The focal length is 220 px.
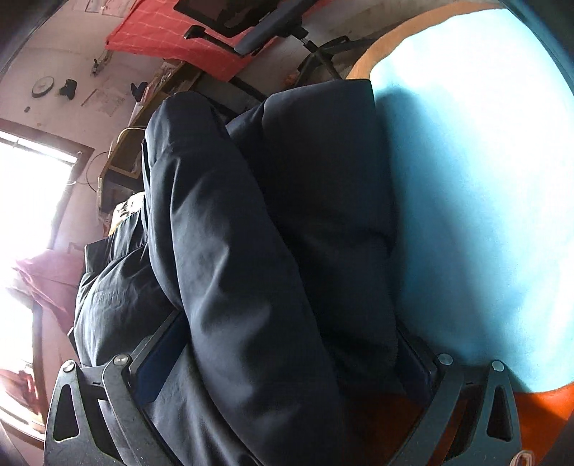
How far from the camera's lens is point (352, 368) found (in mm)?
81

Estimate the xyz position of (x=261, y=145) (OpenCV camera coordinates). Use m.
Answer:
(-0.011, -0.053, 0.105)

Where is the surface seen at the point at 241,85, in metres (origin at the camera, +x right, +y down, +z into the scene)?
(-0.297, -1.164, 1.233)

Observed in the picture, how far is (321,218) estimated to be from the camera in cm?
8.9

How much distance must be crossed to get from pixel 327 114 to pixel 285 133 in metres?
0.022

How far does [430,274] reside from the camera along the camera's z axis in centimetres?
7.8

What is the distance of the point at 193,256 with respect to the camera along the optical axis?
0.081m

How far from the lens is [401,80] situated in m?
0.070

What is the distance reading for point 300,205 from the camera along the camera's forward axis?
95mm

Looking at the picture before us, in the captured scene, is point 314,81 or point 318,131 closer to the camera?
point 318,131

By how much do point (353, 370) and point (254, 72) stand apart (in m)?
1.666

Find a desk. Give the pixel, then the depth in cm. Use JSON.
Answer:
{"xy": [126, 158], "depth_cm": 64.4}

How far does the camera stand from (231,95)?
133.3 cm

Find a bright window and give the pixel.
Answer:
(29, 186)

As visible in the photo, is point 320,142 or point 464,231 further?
point 320,142

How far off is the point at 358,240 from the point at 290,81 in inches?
61.60

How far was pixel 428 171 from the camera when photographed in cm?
7.1

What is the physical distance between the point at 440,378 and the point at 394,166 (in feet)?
0.296
